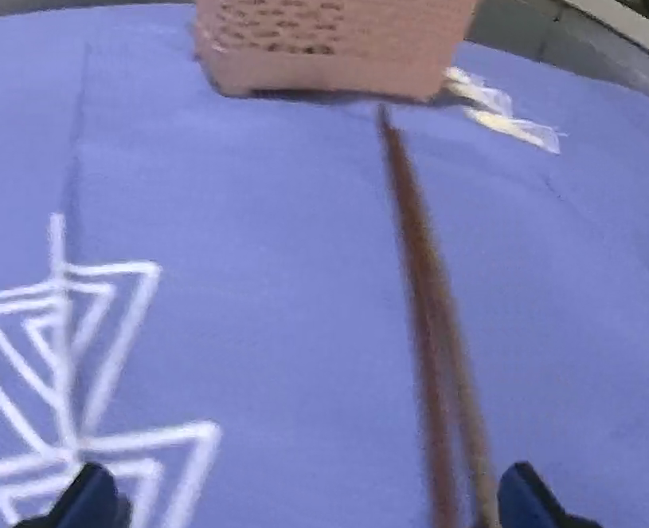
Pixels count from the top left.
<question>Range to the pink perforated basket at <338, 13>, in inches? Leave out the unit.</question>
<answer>9.8</answer>
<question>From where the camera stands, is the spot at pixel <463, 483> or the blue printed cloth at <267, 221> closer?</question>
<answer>spot at pixel <463, 483></answer>
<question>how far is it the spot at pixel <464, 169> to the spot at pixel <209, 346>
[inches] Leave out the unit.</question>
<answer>7.1</answer>
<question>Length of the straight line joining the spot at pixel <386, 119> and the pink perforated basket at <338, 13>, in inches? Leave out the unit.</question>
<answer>2.7</answer>
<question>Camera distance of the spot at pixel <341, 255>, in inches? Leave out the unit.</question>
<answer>7.6</answer>
